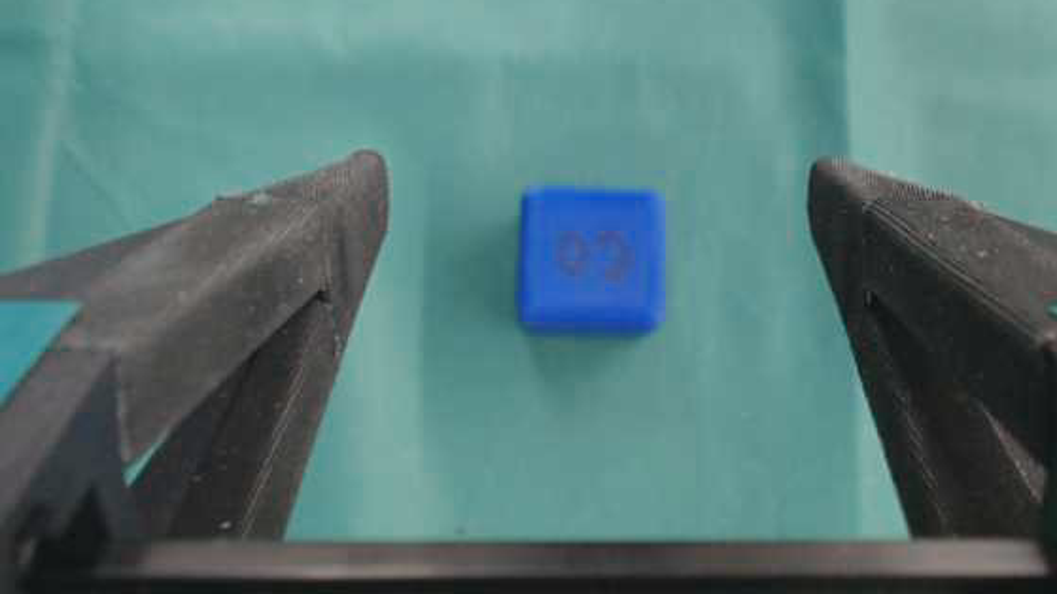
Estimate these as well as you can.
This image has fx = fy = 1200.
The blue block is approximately 3.8 cm in width.
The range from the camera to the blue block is 32.0 cm.
